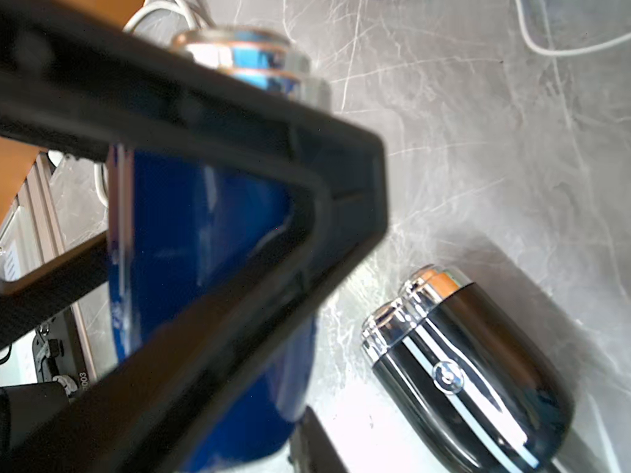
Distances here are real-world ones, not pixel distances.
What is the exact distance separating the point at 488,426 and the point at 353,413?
0.244 feet

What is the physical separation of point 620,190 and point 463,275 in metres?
0.06

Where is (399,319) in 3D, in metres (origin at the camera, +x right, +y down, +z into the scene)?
(0.032, 0.031, 0.184)

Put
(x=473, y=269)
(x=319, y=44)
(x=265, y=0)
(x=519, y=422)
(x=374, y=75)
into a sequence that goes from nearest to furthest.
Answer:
1. (x=519, y=422)
2. (x=473, y=269)
3. (x=374, y=75)
4. (x=319, y=44)
5. (x=265, y=0)

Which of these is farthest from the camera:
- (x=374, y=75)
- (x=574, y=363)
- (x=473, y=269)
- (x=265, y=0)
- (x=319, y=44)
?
(x=265, y=0)

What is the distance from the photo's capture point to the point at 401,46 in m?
0.23

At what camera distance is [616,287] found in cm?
18.1

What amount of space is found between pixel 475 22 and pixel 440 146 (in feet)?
0.20

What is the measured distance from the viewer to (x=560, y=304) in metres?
0.19

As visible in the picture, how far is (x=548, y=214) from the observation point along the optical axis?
193 mm

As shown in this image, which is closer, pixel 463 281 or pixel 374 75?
pixel 463 281

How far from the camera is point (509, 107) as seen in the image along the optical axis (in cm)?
20.5

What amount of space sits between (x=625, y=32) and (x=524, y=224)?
8.1 centimetres

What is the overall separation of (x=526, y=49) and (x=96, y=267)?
0.670 feet

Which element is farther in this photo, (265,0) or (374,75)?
(265,0)

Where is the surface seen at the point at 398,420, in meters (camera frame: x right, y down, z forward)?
(0.036, 0.079, 0.213)

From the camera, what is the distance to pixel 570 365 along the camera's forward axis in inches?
7.27

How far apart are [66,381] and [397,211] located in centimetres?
32.0

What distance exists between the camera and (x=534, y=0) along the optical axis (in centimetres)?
20.5

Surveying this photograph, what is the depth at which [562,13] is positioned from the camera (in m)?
0.20

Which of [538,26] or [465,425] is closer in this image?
[465,425]

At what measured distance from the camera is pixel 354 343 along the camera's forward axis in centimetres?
22.8

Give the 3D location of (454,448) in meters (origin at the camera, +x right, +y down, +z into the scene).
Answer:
(0.048, 0.072, 0.173)
